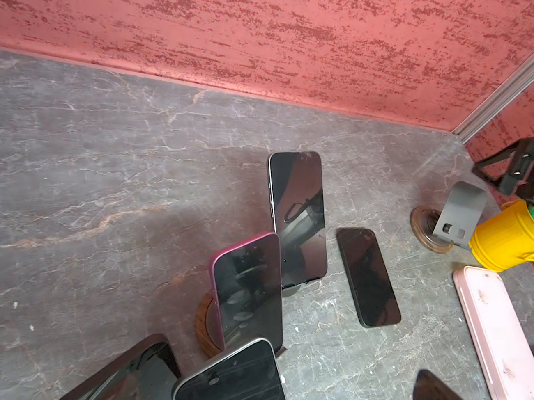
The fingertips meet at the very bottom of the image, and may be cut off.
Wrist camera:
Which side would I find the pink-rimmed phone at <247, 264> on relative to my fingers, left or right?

left

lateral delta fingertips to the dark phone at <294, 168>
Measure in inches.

right by 1.0 inches

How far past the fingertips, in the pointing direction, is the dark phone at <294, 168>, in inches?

9.9 inches

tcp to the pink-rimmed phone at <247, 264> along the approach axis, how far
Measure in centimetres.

14.6 centimetres

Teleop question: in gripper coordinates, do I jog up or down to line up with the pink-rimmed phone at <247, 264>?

down

